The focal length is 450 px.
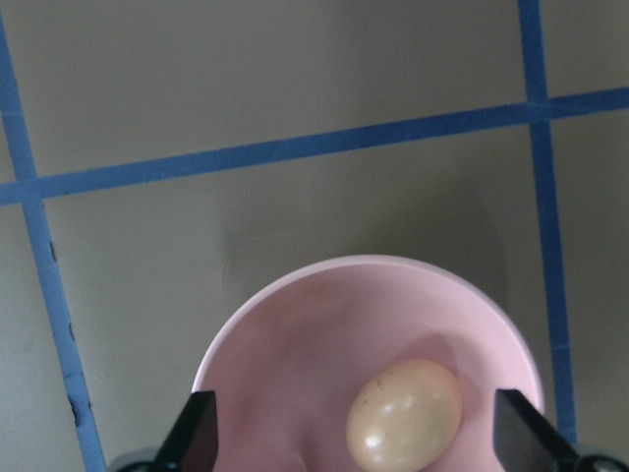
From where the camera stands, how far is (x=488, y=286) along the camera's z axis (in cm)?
22.1

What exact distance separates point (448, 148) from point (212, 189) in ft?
0.363

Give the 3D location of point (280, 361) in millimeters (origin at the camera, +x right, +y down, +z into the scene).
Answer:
(-17, 57, 206)

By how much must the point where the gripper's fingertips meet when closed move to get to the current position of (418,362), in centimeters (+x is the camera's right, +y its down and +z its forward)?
(3.2, -0.2, 4.0)

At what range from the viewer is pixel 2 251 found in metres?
0.212

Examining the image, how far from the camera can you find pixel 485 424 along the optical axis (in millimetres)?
197

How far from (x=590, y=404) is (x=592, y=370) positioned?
0.061 feet

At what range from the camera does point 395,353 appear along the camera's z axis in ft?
0.705

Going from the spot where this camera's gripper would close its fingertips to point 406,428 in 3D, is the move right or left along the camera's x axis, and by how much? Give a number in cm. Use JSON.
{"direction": "right", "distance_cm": 2.5}

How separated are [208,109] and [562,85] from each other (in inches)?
6.39

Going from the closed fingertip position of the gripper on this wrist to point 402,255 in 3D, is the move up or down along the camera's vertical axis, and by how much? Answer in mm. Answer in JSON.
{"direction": "up", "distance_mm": 49}

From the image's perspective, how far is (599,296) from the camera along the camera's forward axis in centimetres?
22.3

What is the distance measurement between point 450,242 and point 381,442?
0.313ft

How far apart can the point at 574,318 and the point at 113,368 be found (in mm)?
227

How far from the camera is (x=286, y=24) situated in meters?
0.201

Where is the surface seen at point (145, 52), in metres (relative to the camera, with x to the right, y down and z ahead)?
(-0.077, -0.081, 0.201)

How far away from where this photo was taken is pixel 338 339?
211 mm

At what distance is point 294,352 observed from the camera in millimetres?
208

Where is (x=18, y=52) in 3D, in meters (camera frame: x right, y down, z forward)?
(-0.133, -0.081, 0.200)

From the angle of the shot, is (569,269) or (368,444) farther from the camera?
(569,269)

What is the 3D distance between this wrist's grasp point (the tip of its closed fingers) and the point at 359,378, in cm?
5.8

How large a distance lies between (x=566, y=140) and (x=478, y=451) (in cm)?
14.7

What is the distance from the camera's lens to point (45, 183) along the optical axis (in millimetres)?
208
